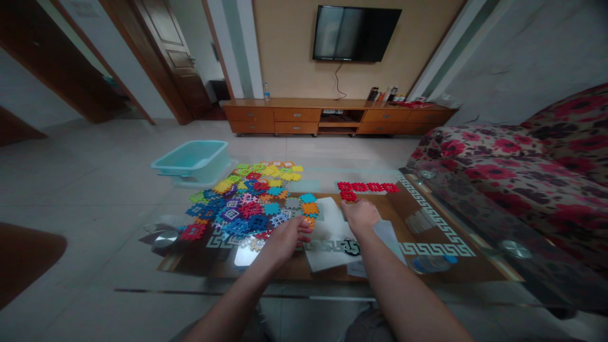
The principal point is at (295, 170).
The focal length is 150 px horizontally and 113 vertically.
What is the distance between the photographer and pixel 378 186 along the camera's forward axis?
1.928ft

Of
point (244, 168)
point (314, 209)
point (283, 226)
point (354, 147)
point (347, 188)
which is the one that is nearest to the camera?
point (283, 226)

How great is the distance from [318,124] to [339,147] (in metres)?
0.439

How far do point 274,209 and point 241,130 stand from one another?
1635 millimetres

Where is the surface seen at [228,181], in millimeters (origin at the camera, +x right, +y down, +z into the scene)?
(-261, 55, 572)

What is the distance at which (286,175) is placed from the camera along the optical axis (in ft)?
2.034

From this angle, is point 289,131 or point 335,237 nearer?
point 335,237

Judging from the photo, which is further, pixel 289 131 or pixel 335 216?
pixel 289 131

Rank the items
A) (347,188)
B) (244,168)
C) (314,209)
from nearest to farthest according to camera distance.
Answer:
1. (314,209)
2. (347,188)
3. (244,168)

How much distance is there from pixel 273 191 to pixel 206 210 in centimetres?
22.0

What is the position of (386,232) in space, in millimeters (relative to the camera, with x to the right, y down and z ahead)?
(456, 415, 738)

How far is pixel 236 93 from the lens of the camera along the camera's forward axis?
1.757 m

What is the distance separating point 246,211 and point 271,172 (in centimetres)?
24.3

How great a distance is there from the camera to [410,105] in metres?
1.677

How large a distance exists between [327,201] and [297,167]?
0.278 m

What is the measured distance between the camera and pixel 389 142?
1903mm

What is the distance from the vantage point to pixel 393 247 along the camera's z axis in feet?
2.274

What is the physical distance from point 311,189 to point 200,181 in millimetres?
416

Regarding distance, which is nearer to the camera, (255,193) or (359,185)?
(255,193)

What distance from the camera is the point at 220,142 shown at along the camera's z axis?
0.601 metres

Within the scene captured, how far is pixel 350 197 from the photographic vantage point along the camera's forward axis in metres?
0.524

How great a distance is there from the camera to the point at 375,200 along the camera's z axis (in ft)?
3.143

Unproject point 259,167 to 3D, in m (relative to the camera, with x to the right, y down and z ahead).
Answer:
(-0.169, -0.019, 0.673)
